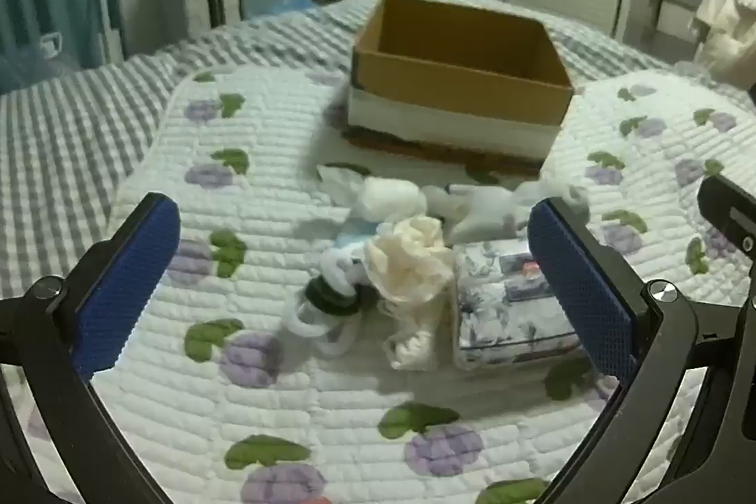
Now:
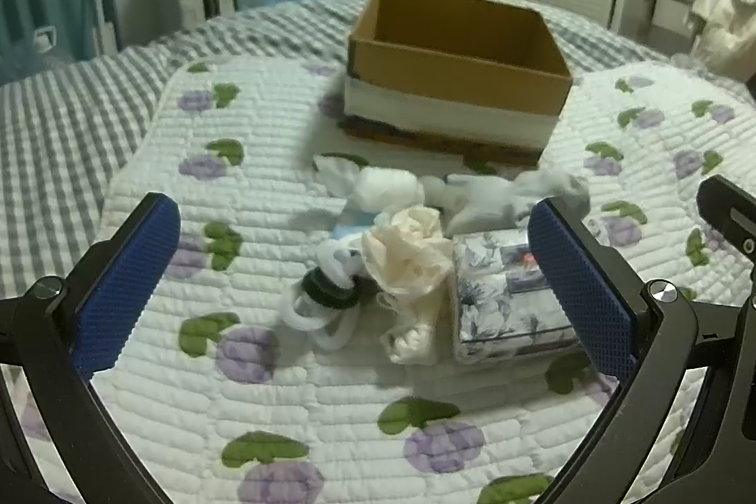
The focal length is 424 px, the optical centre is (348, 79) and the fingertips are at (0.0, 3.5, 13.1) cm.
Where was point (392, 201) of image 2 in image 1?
[394, 211]
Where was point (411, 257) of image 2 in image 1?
[412, 266]
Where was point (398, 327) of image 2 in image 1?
[400, 333]
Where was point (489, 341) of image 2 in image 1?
[487, 348]
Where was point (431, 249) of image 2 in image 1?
[432, 258]
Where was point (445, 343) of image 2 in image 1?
[445, 349]
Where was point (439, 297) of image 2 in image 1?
[440, 305]
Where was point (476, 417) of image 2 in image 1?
[475, 422]
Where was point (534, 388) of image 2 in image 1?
[533, 394]
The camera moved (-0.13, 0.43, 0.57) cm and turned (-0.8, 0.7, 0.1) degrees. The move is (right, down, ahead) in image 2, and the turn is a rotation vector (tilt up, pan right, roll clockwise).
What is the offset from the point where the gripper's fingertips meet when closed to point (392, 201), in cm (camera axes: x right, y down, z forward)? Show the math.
In image 1: (394, 211)
Lens distortion: small
Corrected for the turn = (394, 211) rotated by (0.8, -0.7, -0.1) degrees = (389, 204)
Parallax in x = 389 − 392 = -3 px, too small to triangulate
Depth ≈ 31.1 cm
Right of the camera ≈ 3.3 cm
Down from the camera ≈ 9.3 cm
From the fingertips = (right, down, depth) − fingertips = (3.3, 9.3, 31.1) − (0.0, 3.5, 13.1) = (3.3, 5.8, 18.0) cm
Would closing now pinch that exact spot? no
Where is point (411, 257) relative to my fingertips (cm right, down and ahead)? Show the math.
In image 1: (412, 266)
Lens distortion: too large to triangulate
Depth ≈ 24.5 cm
Right of the camera ≈ 3.9 cm
Down from the camera ≈ 11.1 cm
From the fingertips = (right, down, depth) − fingertips = (3.9, 11.1, 24.5) − (0.0, 3.5, 13.1) = (3.9, 7.6, 11.4) cm
Would closing now pinch that exact spot? no
